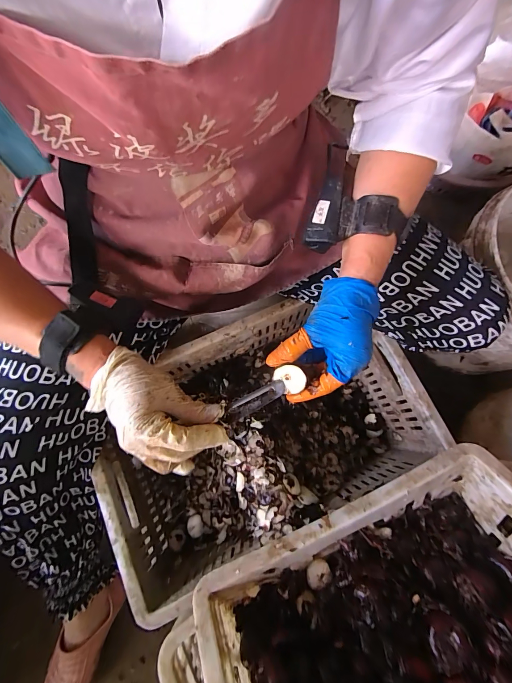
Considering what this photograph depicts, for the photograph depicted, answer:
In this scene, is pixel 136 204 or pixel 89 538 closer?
pixel 136 204

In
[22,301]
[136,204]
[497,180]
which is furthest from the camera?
[497,180]

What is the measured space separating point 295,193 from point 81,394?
35.0 centimetres

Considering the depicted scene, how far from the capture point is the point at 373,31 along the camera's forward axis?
0.208 metres

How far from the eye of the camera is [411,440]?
1.752 feet

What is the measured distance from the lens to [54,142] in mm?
215

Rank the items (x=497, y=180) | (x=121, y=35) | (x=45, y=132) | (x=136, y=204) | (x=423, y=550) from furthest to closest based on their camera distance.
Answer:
(x=497, y=180)
(x=423, y=550)
(x=136, y=204)
(x=45, y=132)
(x=121, y=35)

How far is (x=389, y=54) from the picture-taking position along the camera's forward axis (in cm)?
23.1

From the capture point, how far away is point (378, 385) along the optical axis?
0.557 m

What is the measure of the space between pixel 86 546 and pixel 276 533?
0.998 feet

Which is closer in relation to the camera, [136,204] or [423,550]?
[136,204]

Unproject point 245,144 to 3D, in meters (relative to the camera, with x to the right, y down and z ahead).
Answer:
(-0.009, -0.159, 0.260)

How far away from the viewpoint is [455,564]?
0.370m

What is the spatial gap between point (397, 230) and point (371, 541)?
331 millimetres

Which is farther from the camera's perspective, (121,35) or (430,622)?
(430,622)

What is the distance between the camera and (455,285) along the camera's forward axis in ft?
1.292

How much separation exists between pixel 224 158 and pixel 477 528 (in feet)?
1.634

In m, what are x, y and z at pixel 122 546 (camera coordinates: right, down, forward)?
(-0.171, 0.262, 0.411)

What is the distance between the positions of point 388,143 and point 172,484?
59.9 cm

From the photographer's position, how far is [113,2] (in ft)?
0.533

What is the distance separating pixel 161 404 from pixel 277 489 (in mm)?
240

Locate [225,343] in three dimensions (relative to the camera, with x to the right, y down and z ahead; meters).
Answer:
(-0.047, 0.004, 0.503)

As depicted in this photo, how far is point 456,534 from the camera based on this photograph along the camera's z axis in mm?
385
